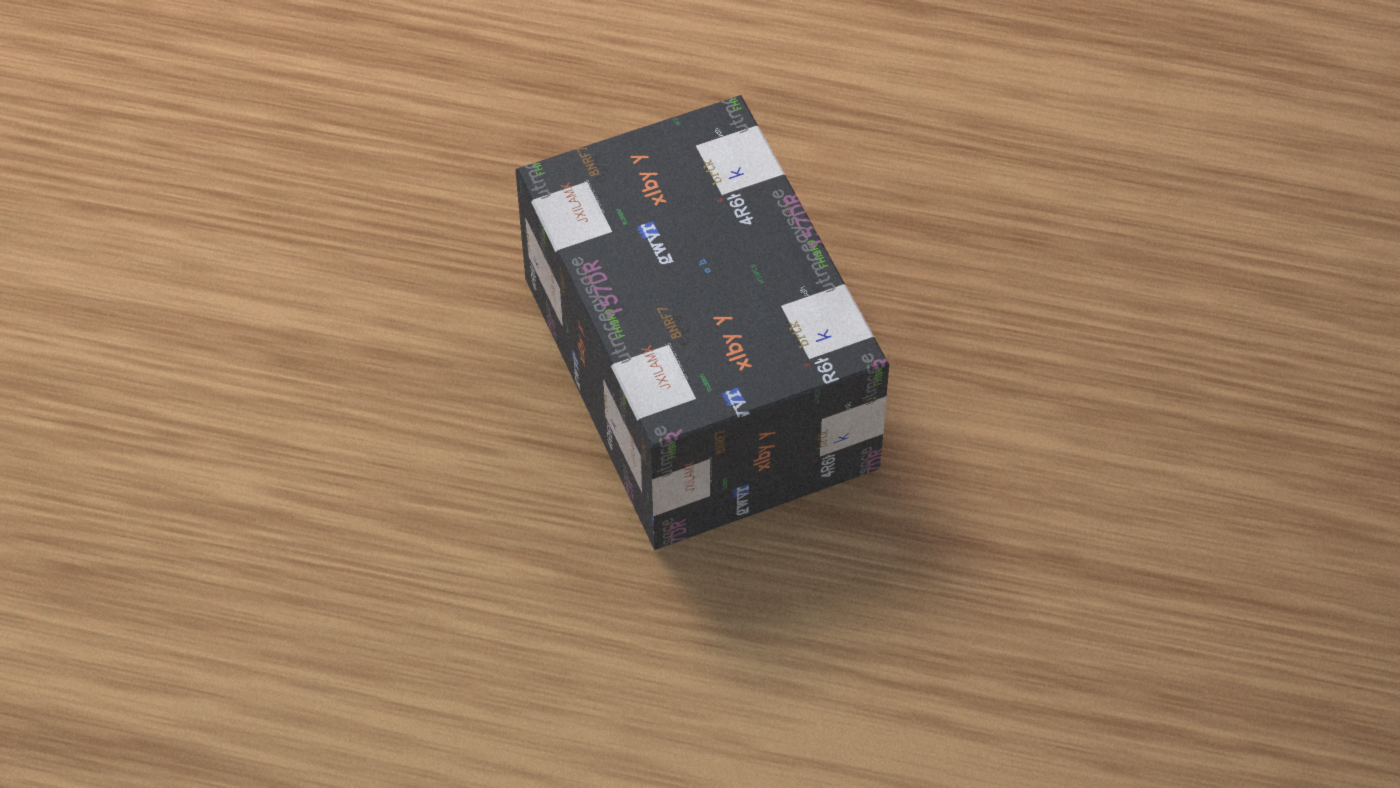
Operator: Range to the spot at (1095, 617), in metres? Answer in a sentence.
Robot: The spot at (1095, 617) is at a depth of 0.925 m.
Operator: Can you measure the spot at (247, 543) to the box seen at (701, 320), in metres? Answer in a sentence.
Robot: The Euclidean distance from the spot at (247, 543) to the box seen at (701, 320) measures 0.165 m.
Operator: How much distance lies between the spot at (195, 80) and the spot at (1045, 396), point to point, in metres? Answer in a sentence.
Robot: A string stretched from the spot at (195, 80) to the spot at (1045, 396) would measure 0.325 m.
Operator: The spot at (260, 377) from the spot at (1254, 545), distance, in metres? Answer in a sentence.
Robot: The spot at (260, 377) and the spot at (1254, 545) are 0.331 m apart.
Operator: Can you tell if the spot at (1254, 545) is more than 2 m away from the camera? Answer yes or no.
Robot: No
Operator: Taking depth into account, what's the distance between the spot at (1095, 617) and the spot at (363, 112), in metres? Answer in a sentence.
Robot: The distance separating the spot at (1095, 617) and the spot at (363, 112) is roughly 0.319 m.
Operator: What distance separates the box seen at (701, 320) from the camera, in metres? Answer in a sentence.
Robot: Looking through the camera, the box seen at (701, 320) is about 0.913 m away.
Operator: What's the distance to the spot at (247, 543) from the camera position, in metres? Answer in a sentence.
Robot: The range from the camera to the spot at (247, 543) is 0.941 m.
